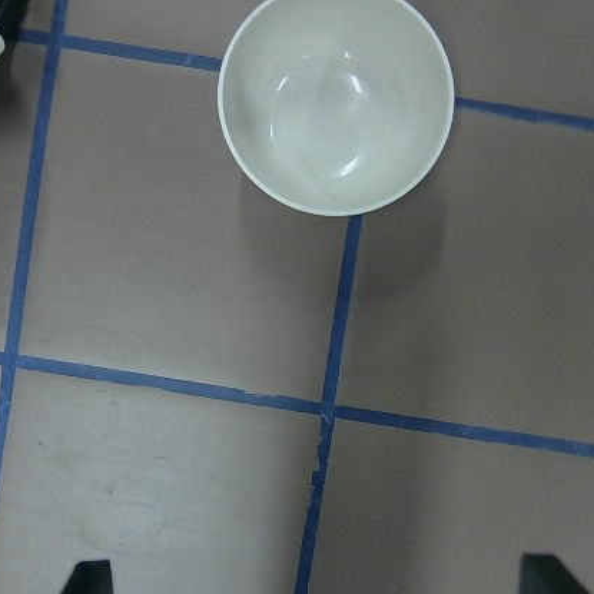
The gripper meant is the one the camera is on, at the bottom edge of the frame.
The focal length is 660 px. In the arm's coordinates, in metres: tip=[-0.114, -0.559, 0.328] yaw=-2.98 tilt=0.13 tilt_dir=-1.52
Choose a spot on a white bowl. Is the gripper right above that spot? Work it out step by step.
White bowl: pixel (337, 80)
Where the gripper would land: (274, 419)
Error right in the picture ≈ 0.049 m
Error up in the picture ≈ 0.245 m
Picture right, in the arm's axes = (cos(yaw), sin(yaw)) = (cos(-2.98), sin(-2.98)) = (-0.987, -0.161)
Picture up, in the arm's axes = (-sin(yaw), cos(yaw)) = (0.161, -0.987)
Move = error right × picture right + error up × picture up = 0.049 × (-0.987, -0.161) + 0.245 × (0.161, -0.987) = (-0.009, -0.250) m
Goal = tip + move = (-0.114, -0.559) + (-0.009, -0.250) = (-0.123, -0.809) m
Distance to move = √((-0.009)² + (-0.250)²) = 0.250 m
Lined up (within 0.02 m)? 0.250 ≥ 0.02, so no
